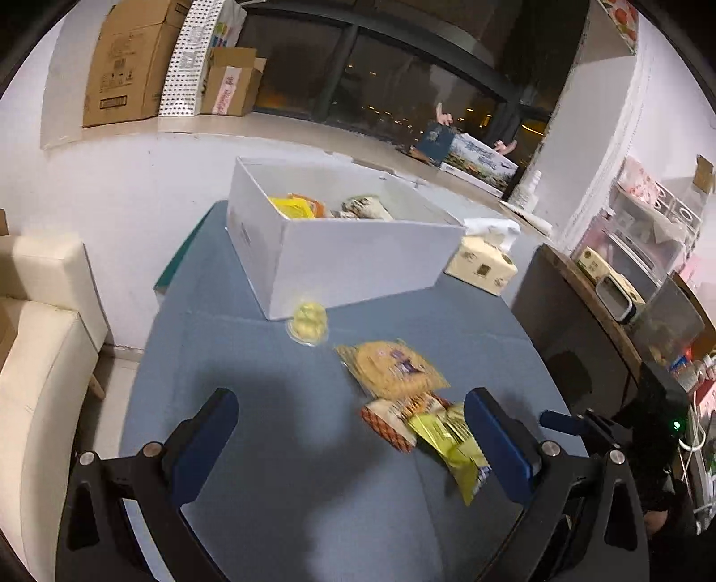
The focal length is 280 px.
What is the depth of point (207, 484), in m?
0.15
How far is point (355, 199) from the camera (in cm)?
46.0
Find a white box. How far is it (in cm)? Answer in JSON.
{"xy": [358, 260], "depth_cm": 28.9}
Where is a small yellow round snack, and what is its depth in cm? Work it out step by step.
Pixel: (309, 323)
Edge pixels: (307, 302), (307, 344)
Apparent size = 344 - 302 = 42 px
Real size ≈ 4.3 cm
Distance = focal length * real size / apparent size = 280 * 4.3 / 42 = 28.7 cm
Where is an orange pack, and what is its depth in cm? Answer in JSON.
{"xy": [389, 423], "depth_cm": 22.1}
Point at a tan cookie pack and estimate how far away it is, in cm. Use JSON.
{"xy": [394, 370], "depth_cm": 25.5}
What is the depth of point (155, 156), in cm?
35.4
